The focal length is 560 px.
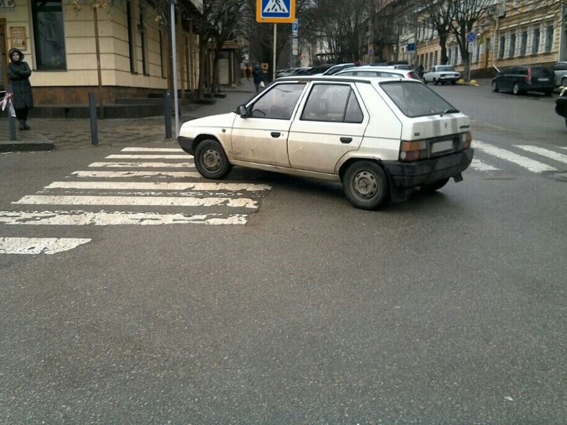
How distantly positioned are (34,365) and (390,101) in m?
4.96

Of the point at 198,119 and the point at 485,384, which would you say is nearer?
the point at 485,384

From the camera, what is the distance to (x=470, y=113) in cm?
2073

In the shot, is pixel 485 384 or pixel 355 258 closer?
pixel 485 384

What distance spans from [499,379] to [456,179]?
4689 millimetres

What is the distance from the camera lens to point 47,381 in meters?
3.25

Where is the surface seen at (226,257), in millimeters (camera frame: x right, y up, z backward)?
(-533, -421, -5331)

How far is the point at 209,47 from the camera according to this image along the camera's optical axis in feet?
104

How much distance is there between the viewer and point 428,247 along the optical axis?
5.61 metres

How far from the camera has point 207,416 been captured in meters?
2.91

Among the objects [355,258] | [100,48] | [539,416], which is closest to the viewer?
[539,416]

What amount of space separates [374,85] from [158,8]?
12.9 m

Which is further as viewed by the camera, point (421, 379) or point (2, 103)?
point (2, 103)

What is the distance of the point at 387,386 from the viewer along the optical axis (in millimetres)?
3172

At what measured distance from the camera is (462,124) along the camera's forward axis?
23.9 feet

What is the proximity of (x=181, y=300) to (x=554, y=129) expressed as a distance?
14.7 meters

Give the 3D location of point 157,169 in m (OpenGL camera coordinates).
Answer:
(-2.17, 0.74, -9.76)

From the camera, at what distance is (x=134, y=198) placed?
7656 millimetres

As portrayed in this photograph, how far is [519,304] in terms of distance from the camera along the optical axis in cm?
424

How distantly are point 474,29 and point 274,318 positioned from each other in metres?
58.2

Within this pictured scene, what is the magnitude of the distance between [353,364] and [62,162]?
28.5 ft

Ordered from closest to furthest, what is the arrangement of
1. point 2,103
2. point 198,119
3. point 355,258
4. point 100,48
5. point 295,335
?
point 295,335, point 355,258, point 198,119, point 2,103, point 100,48

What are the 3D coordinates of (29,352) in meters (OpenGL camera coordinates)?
(-1.60, -0.88, -3.56)
